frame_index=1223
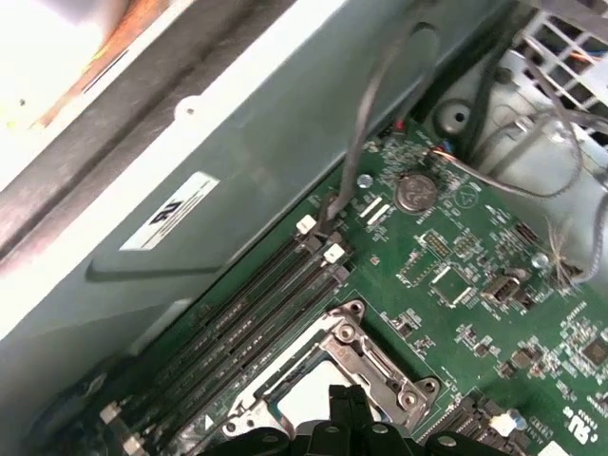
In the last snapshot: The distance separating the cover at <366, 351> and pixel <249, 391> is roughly 68 mm.
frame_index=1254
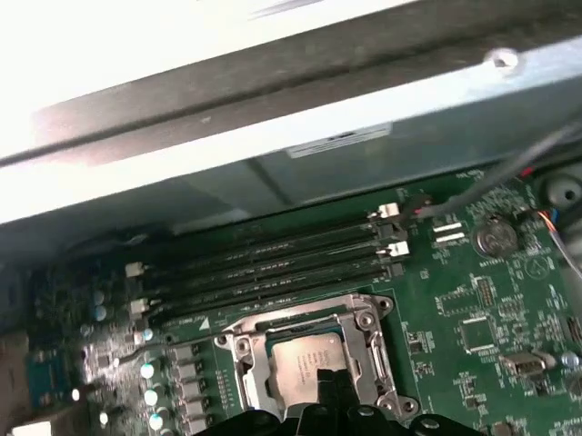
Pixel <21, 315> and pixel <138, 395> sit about 83 mm from each other.
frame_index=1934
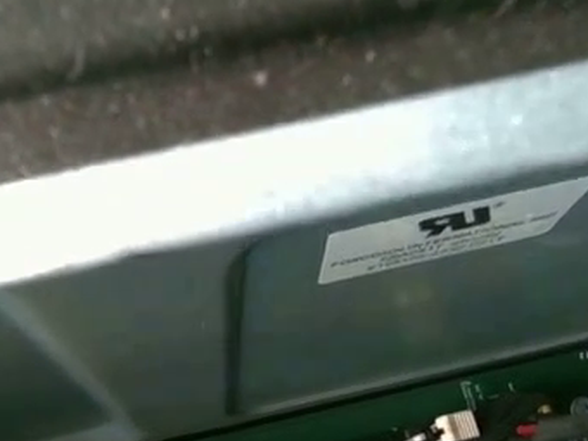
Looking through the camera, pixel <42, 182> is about 34 mm away.
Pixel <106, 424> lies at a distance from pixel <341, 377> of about 54 mm.
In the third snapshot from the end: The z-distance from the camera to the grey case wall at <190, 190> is 103 mm.
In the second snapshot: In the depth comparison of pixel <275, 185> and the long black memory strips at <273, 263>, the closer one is pixel <275, 185>.
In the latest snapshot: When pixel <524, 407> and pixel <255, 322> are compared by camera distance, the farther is pixel <524, 407>.
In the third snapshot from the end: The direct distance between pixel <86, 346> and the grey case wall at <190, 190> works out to 99 mm.
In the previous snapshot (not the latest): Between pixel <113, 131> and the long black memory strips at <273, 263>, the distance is 151 mm.
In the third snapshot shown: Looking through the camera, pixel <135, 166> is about 35 mm away.
